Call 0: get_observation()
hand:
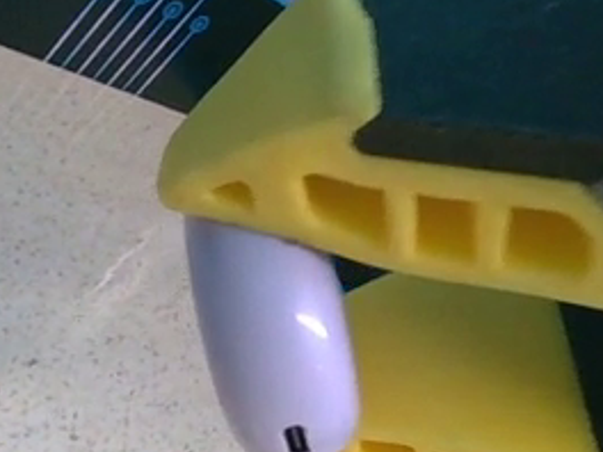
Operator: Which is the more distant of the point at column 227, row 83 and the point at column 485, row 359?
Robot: The point at column 485, row 359
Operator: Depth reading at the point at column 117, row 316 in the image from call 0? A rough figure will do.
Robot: Around 52 cm
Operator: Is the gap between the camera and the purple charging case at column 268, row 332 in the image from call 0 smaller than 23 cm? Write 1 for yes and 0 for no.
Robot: 1
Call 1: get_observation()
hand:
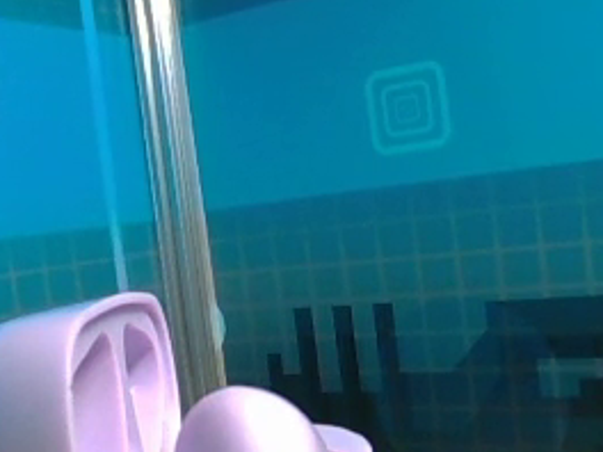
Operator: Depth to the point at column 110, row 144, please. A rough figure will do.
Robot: Around 87 cm
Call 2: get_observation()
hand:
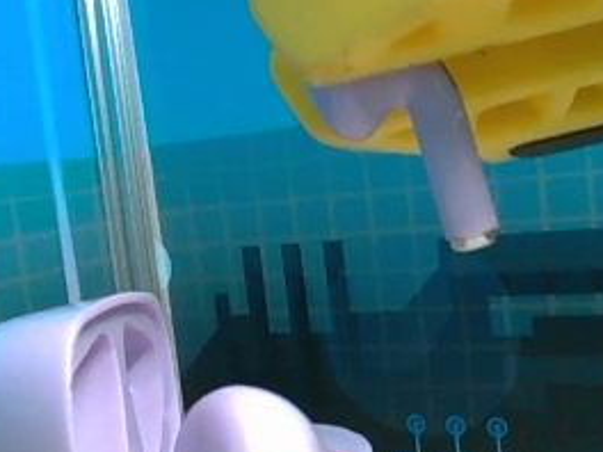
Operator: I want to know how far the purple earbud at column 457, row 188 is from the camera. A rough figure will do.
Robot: Around 11 cm
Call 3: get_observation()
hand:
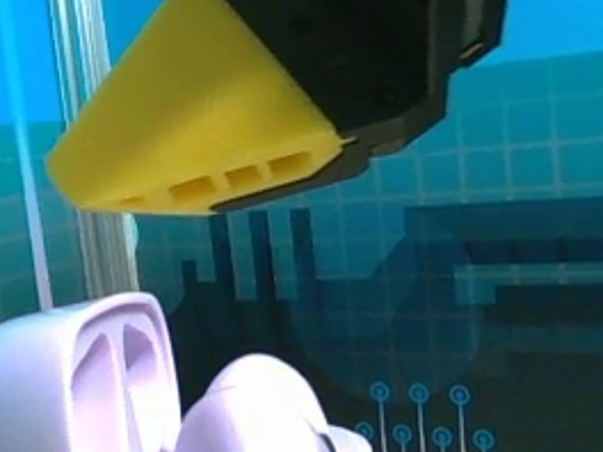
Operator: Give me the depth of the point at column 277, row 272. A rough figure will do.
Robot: Around 83 cm
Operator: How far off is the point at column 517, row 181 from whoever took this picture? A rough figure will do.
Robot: Around 72 cm
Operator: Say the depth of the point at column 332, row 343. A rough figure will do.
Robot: Around 81 cm
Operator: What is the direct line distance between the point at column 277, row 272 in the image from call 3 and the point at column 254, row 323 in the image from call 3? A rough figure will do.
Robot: Around 6 cm
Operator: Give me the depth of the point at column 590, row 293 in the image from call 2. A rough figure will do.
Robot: Around 71 cm
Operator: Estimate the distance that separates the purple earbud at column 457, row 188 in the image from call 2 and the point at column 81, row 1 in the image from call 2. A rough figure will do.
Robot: Around 81 cm
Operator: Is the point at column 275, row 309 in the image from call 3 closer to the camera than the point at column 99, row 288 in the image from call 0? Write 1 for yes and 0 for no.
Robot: 0
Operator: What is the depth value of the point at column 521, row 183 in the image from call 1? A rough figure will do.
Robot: Around 76 cm
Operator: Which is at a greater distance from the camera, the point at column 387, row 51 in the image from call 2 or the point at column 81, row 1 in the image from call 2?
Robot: The point at column 81, row 1 in the image from call 2
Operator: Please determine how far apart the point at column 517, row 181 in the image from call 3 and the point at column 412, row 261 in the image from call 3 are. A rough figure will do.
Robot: Around 11 cm
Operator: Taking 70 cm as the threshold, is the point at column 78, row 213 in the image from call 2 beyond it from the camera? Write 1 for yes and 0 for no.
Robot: 1
